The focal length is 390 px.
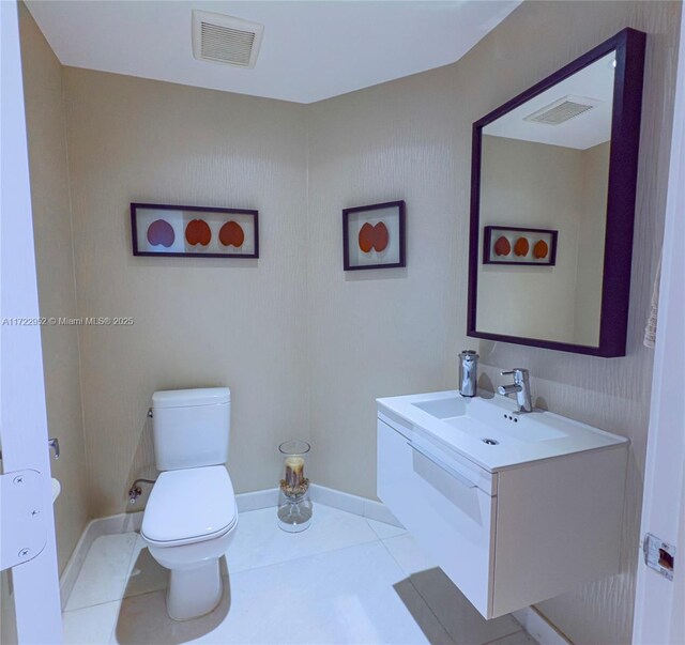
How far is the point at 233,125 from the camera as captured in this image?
2.14 m

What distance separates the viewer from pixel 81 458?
77.6 inches

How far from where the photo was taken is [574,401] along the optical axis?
1.34 m

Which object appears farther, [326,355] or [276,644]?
[326,355]

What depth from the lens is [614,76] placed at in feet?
3.68

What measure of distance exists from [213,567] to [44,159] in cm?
182

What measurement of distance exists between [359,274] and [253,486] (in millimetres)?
1408

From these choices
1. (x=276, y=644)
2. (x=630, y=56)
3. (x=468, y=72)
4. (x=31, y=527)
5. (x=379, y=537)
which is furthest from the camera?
(x=379, y=537)

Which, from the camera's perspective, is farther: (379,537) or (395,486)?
(379,537)

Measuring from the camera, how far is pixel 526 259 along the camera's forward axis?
1.50 m

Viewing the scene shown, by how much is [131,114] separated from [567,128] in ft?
6.51

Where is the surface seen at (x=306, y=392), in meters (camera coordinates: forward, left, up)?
(2.42, 0.22, -0.43)

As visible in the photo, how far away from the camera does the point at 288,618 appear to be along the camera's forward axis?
1576 mm

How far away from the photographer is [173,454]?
76.8 inches

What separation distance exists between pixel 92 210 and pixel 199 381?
1020mm

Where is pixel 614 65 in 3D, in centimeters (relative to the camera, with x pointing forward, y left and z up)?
(112, -78, 73)

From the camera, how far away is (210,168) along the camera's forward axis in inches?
83.4

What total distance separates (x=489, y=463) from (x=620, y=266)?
698 mm

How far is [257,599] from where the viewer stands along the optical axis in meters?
1.68

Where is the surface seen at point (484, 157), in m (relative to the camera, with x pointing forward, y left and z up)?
(1.63, -0.59, 0.69)

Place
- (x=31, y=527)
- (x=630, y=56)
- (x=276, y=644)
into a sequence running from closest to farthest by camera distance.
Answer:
(x=31, y=527)
(x=630, y=56)
(x=276, y=644)

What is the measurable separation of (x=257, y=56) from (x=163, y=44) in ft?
1.32

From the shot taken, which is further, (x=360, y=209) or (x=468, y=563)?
(x=360, y=209)
